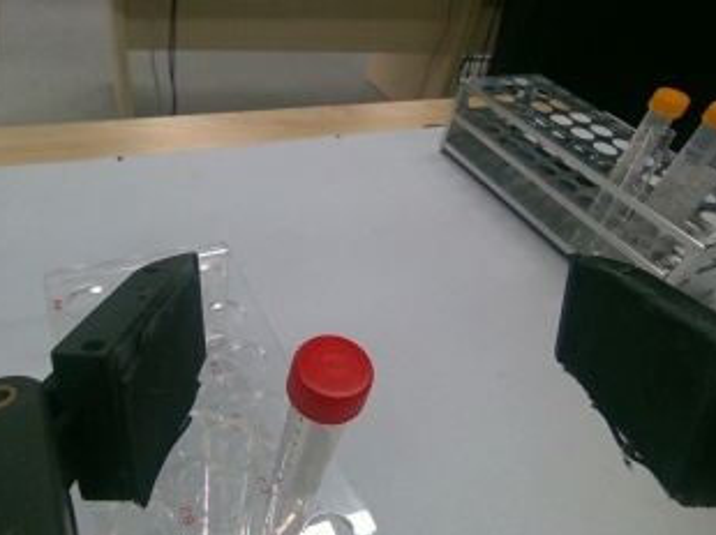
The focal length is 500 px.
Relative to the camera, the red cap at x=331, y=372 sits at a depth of 12.4 cm.
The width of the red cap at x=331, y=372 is 1.9 cm.
